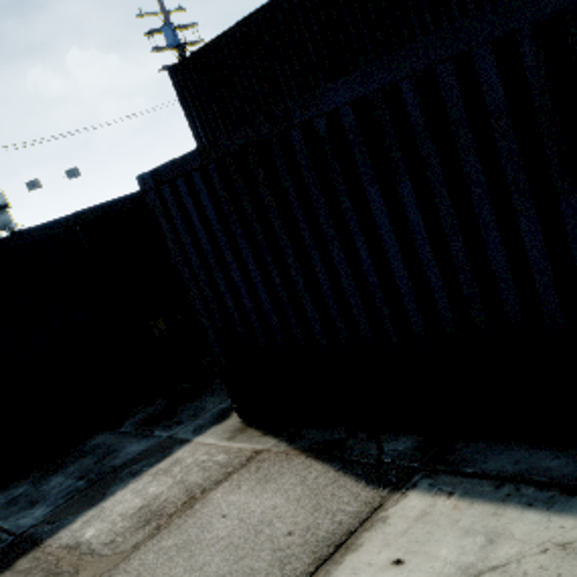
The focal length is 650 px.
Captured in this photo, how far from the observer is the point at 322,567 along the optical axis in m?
4.27

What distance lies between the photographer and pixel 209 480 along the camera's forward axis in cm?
634

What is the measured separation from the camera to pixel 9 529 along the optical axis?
705 cm

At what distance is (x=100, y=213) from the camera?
10.4 m

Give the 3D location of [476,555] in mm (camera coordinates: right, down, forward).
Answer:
(1167, 1661, 3814)

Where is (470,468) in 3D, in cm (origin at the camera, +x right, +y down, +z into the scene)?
(140, 139, 478)

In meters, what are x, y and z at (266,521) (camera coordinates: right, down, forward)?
(-0.17, 1.92, 5.16)

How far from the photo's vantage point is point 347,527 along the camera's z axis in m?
4.64

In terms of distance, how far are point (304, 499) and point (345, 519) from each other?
603mm

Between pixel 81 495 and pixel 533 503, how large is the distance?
5.12 meters

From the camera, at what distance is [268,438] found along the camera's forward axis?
6.83 metres

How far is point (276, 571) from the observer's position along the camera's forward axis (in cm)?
443

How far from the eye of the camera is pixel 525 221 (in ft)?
14.2

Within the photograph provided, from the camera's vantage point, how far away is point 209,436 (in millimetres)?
7543
